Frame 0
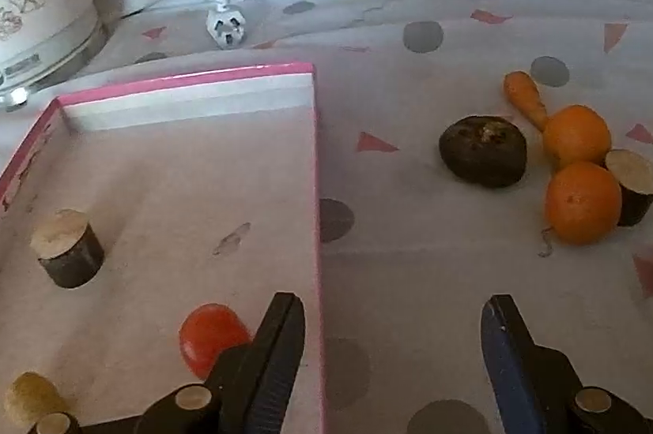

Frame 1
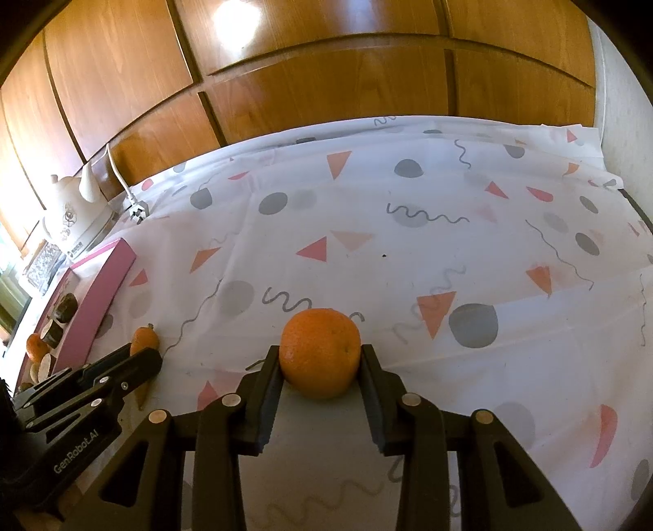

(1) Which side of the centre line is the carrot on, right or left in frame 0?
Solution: Right
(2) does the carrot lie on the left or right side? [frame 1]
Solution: Left
